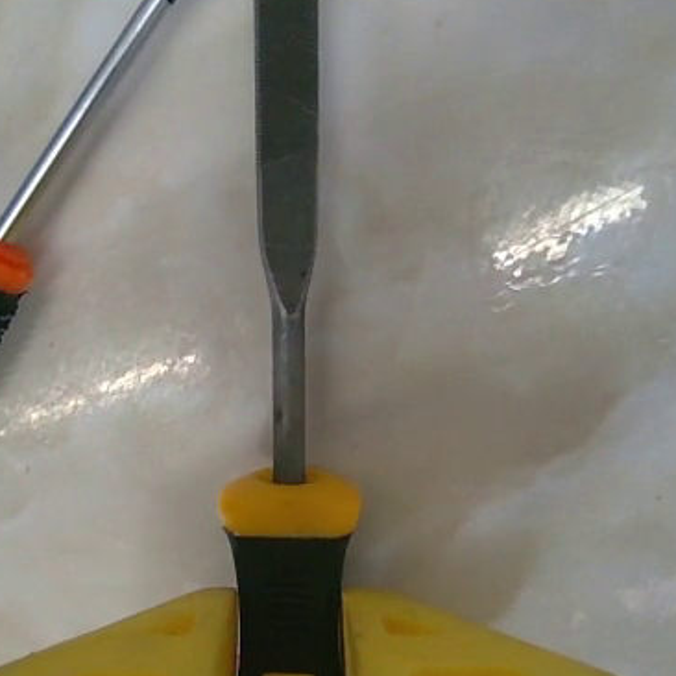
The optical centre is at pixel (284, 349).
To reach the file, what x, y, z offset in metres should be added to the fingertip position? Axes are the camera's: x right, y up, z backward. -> (-0.001, 0.056, 0.006)
